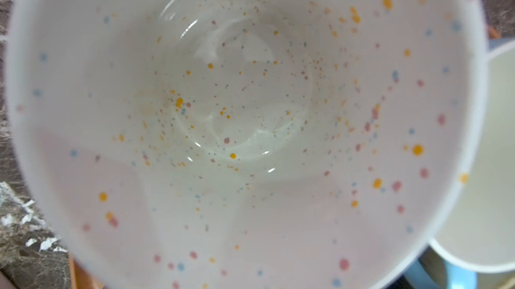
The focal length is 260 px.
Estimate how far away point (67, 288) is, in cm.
20.0
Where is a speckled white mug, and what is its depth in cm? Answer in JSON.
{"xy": [247, 66], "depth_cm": 13.3}
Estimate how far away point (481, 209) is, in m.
0.119
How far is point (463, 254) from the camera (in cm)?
10.2
